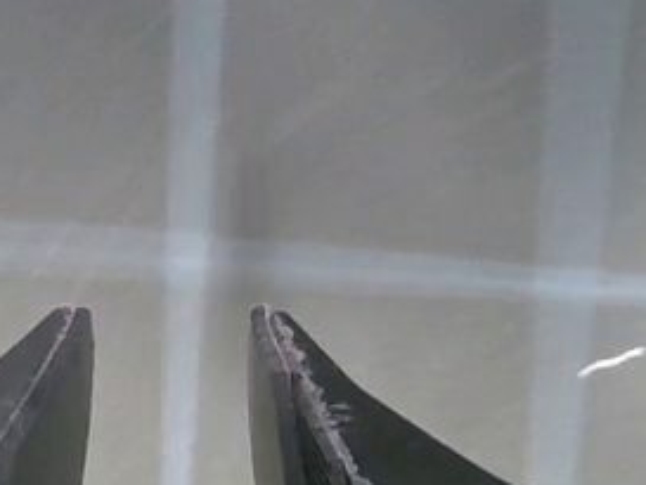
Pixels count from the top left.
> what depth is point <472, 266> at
26.2 centimetres
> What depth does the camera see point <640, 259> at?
25.8 centimetres
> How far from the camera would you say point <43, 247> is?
27.1 centimetres
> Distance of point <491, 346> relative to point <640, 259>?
4.5 centimetres
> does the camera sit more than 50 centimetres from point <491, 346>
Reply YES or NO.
NO
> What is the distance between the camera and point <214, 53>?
26.2 centimetres
